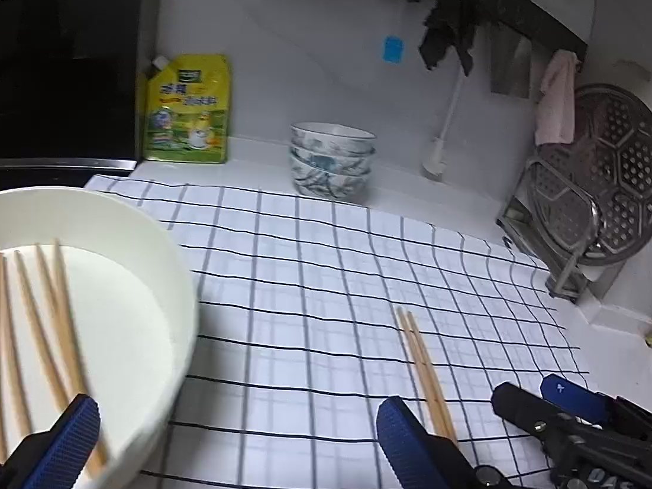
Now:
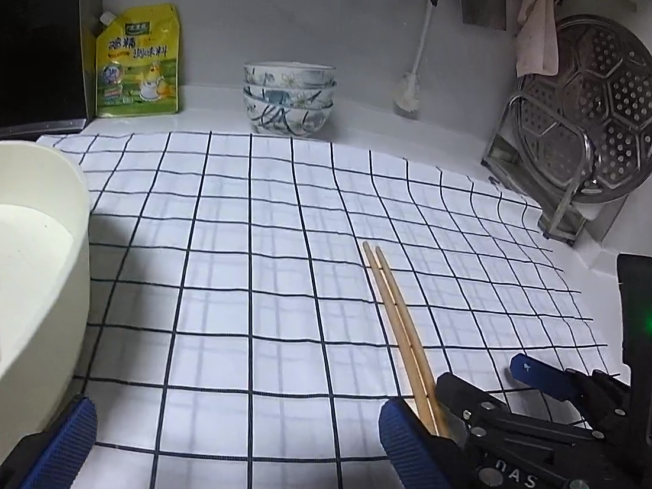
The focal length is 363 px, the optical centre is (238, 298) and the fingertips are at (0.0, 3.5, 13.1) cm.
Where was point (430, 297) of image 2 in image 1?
[451, 357]
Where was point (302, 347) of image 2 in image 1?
[350, 401]
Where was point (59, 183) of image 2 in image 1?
[135, 236]
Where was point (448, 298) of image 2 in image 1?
[465, 358]
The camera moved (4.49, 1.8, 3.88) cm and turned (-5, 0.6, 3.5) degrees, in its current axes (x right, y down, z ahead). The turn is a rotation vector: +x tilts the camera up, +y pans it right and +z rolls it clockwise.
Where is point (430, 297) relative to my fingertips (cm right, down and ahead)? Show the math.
Same point in image 1: (451, 357)
Lens distortion: too large to triangulate
Depth by eye ≈ 26.2 cm
Right of the camera ≈ 15.3 cm
Down from the camera ≈ 0.0 cm
From the fingertips = (right, down, depth) - fingertips = (15.3, 0.0, 26.2) - (0.0, 3.5, 13.1) = (15.3, -3.5, 13.1) cm
Between the fingers? no
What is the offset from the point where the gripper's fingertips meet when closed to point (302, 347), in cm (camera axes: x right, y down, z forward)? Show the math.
Same point in image 1: (350, 401)
Lens distortion: too large to triangulate
Depth by eye ≈ 22.0 cm
Right of the camera = (x - centre x) × depth / focal length = (302 - 238) × 22.0 / 363 = 3.9 cm
Down from the camera = (y - centre y) × depth / focal length = (347 - 298) × 22.0 / 363 = 3.0 cm
From the fingertips = (right, down, depth) - fingertips = (3.9, 3.0, 22.0) - (0.0, 3.5, 13.1) = (3.9, -0.5, 8.9) cm
Between the fingers? no
